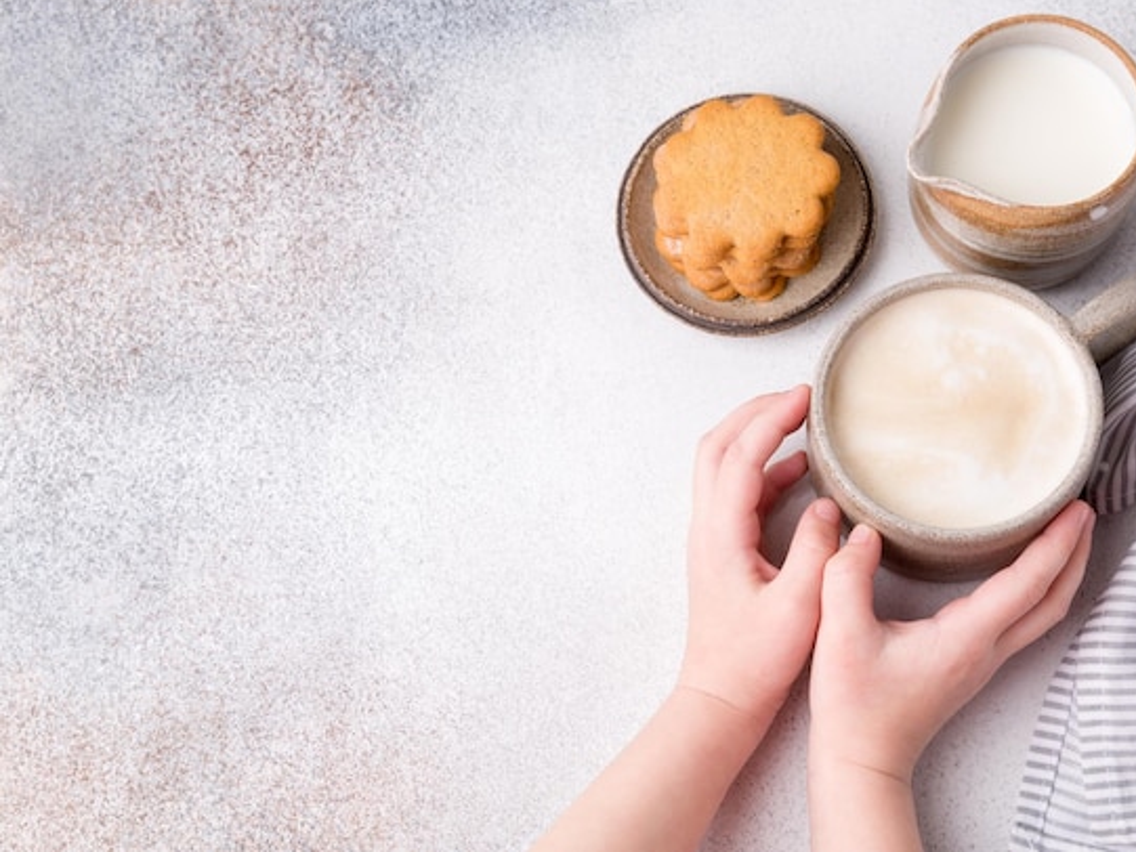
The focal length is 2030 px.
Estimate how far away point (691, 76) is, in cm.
75.5
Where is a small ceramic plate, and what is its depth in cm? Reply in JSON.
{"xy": [742, 309], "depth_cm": 71.8}
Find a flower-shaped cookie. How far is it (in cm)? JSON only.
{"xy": [744, 196], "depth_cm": 69.6}
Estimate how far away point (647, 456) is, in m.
0.730
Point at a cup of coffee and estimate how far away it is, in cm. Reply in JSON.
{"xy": [964, 416], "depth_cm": 64.4}
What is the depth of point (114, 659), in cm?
73.6
